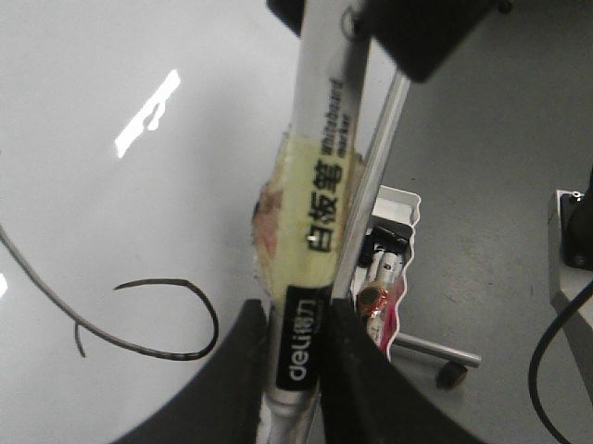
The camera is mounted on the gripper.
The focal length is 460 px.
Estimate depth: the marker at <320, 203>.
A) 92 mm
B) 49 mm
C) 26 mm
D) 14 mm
A) 92 mm
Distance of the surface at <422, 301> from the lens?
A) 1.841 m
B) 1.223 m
B) 1.223 m
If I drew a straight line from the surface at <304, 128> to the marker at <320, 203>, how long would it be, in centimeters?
1.5 cm
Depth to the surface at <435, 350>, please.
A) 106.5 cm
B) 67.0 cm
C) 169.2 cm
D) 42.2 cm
A) 106.5 cm
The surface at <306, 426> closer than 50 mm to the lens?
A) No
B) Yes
A) No
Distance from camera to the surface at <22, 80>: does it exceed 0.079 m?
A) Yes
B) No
A) Yes
